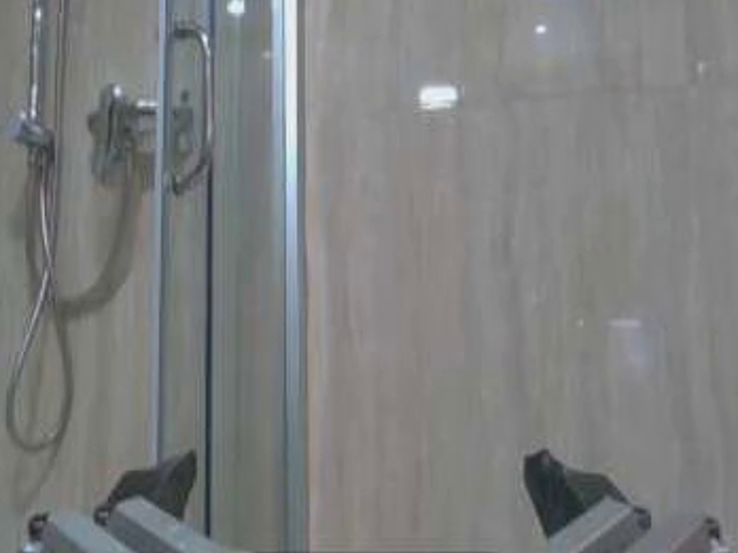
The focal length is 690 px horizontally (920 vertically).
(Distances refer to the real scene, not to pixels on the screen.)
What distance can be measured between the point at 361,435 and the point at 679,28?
0.742 m

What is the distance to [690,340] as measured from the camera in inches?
43.71

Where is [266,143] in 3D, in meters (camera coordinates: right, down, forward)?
(-0.177, -0.169, 1.141)

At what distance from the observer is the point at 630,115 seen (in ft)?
3.837

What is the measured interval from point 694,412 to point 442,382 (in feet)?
1.282

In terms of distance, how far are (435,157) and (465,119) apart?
0.072m

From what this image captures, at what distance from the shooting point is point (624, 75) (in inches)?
46.37

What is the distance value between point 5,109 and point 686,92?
120.9 cm

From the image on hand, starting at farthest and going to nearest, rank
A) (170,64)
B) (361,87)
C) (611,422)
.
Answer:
(361,87) → (611,422) → (170,64)

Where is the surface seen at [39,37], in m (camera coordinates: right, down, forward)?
(-0.609, -0.331, 1.218)

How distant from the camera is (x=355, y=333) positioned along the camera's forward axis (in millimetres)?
1182

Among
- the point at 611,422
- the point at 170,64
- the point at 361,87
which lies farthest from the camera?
the point at 361,87

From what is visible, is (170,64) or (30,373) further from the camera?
(30,373)

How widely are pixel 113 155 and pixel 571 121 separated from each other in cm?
79.7

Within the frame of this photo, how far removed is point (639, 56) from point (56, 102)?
1.032 m

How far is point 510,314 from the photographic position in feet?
3.790

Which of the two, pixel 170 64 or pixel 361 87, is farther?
pixel 361 87

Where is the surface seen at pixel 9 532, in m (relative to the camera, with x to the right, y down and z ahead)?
(-0.638, 0.339, 1.182)

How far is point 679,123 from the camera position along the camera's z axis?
3.791ft

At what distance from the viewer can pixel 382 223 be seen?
120.5 centimetres

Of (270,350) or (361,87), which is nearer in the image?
(270,350)

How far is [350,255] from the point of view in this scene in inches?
47.39

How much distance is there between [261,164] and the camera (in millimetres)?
1122
